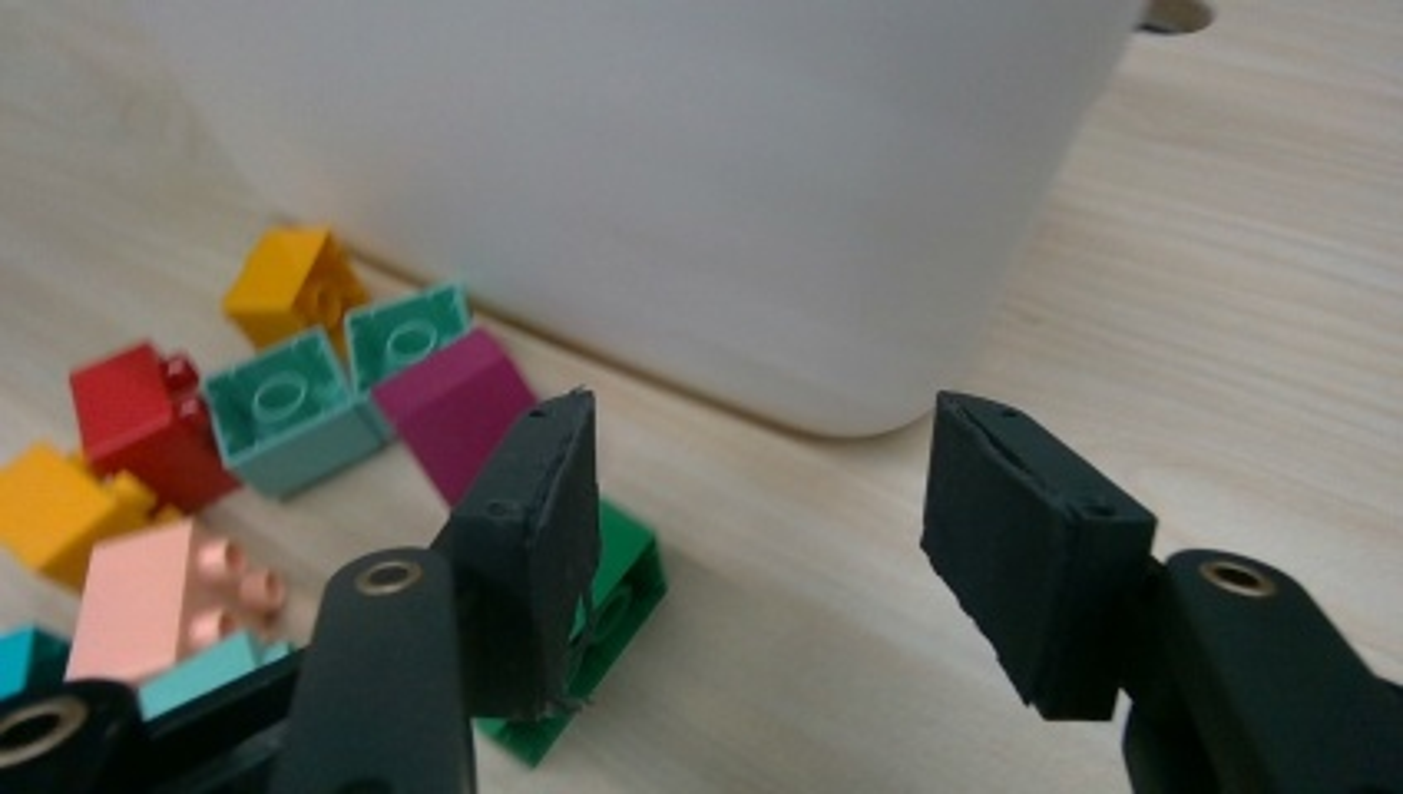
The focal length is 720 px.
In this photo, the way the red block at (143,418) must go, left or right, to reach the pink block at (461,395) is right.
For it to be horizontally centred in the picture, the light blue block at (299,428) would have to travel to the right.
